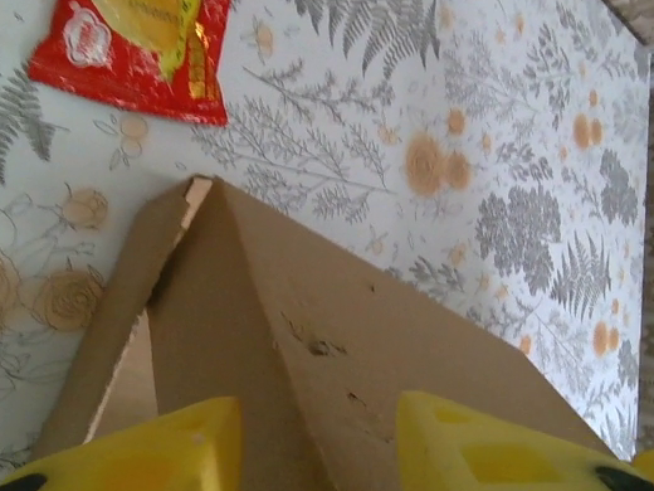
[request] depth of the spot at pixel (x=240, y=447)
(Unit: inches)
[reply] It's about 3.7 inches away.
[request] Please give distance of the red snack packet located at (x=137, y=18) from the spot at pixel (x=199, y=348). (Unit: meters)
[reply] Approximately 0.148 meters.
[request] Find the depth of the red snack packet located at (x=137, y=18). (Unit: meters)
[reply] Somewhere near 0.209 meters.
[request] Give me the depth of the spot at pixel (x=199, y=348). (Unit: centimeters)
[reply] It's roughly 15.5 centimeters from the lens.
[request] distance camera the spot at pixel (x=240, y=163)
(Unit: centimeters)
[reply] I'd say 26.3 centimeters.
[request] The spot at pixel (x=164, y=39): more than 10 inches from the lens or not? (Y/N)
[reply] N.
